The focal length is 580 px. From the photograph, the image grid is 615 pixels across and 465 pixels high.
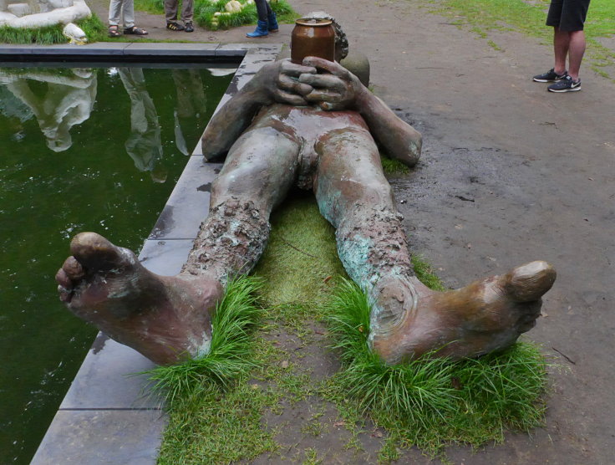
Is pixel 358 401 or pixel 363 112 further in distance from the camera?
pixel 363 112

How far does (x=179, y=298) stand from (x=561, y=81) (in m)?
5.05

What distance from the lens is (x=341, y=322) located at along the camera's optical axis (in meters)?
2.47

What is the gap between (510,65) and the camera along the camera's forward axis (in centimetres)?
675

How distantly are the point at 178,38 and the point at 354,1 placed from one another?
412cm

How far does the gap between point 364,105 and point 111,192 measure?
6.61 feet

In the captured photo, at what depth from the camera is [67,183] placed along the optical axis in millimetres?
4391

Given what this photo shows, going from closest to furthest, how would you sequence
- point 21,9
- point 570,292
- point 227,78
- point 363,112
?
point 570,292 < point 363,112 < point 227,78 < point 21,9

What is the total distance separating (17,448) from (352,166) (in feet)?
6.49

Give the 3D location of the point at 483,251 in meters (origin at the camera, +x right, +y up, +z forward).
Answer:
(0.95, -0.10, 3.15)

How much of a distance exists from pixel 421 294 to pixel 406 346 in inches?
8.9

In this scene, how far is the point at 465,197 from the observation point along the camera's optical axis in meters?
3.72

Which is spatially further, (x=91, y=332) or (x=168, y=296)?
(x=91, y=332)

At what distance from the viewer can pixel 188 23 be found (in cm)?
891

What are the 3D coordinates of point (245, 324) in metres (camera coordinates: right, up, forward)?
(-0.27, -0.40, 2.53)

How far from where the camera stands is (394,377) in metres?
2.16

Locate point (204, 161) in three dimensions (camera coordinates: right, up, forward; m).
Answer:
(-0.73, 0.50, 4.14)

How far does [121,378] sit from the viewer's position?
2336 millimetres

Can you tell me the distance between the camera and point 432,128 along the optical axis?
4.83 meters

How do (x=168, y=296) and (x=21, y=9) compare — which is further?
(x=21, y=9)

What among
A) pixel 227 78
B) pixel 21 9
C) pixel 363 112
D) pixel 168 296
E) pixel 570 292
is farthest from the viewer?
pixel 21 9

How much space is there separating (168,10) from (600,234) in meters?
7.56

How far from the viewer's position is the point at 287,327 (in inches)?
101
